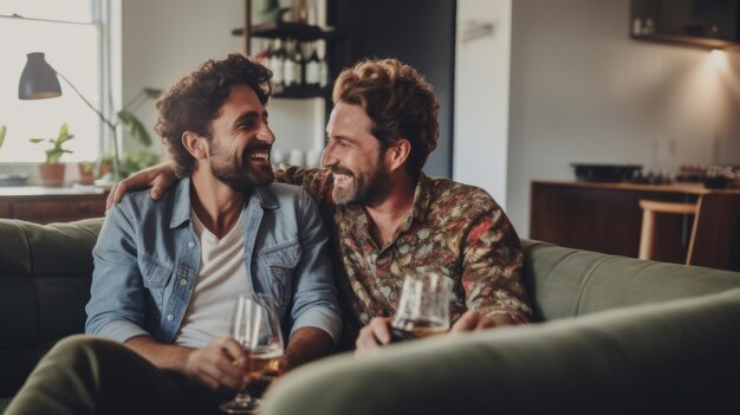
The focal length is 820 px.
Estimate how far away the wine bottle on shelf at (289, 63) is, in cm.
556.2
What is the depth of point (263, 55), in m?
5.508
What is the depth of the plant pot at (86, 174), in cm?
509.4
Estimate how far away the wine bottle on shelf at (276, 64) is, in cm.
553.1
